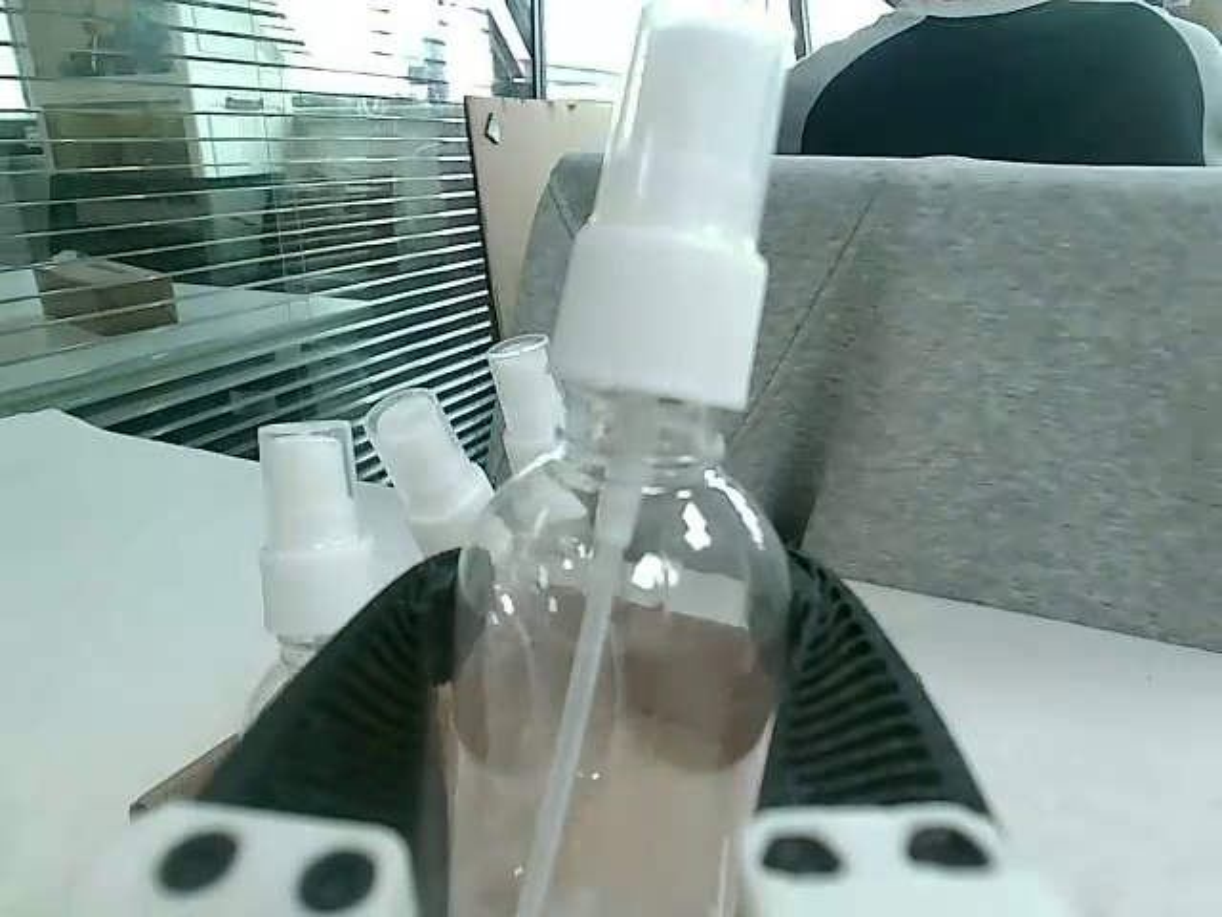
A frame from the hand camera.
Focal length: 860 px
**Determine the physical width of the cardboard box at (107, 297).**
About 7.5 cm.

**I'm curious how long the cardboard box at (107, 297) is.**
About 12.0 cm.

